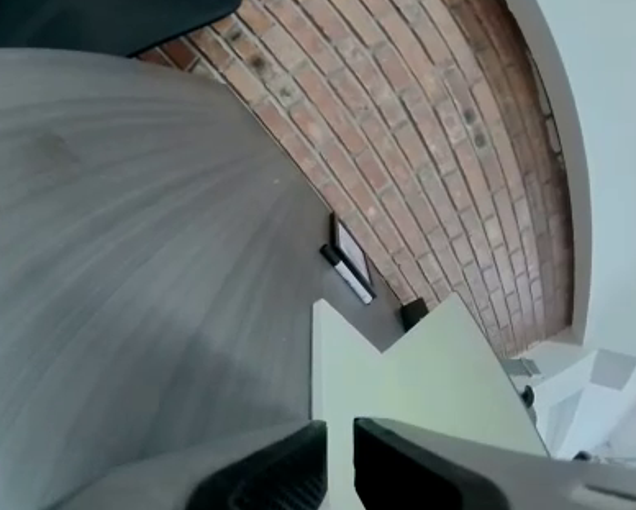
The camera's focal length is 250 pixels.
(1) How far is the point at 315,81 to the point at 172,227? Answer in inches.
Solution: 21 inches
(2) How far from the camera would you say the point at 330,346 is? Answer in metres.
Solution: 0.23 metres
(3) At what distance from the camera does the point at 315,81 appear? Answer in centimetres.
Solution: 54 centimetres
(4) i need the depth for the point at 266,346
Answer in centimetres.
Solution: 18 centimetres
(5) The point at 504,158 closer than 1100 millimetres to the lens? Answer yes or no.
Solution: yes
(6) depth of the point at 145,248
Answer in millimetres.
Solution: 139 millimetres
